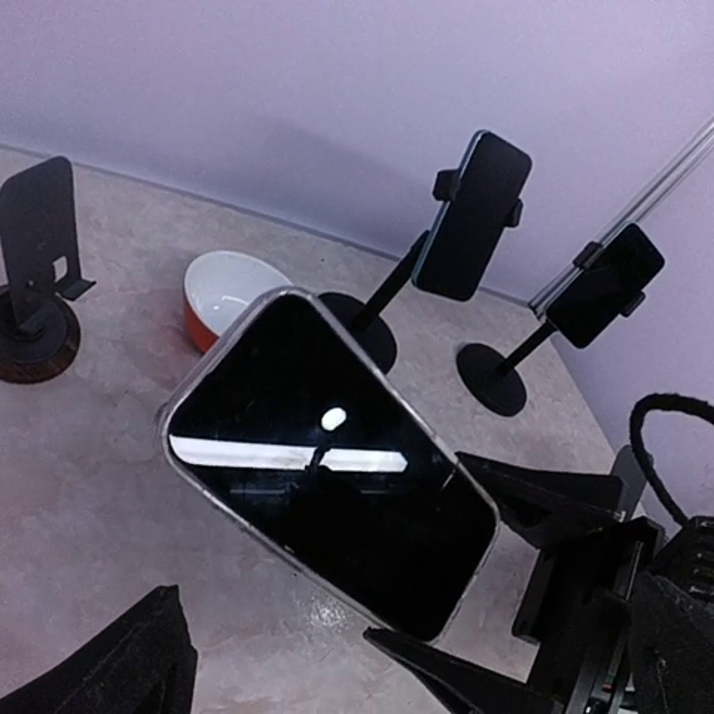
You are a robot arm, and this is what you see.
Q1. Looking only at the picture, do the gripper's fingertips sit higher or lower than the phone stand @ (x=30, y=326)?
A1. In the picture, the gripper's fingertips appear lower than the phone stand @ (x=30, y=326).

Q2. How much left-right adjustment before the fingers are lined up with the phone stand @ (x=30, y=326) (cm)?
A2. My estimate is 23.8 cm left.

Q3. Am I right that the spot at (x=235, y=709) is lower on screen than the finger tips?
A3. Yes.

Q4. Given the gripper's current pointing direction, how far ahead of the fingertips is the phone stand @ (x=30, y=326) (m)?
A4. 0.197 m in the pointing direction.

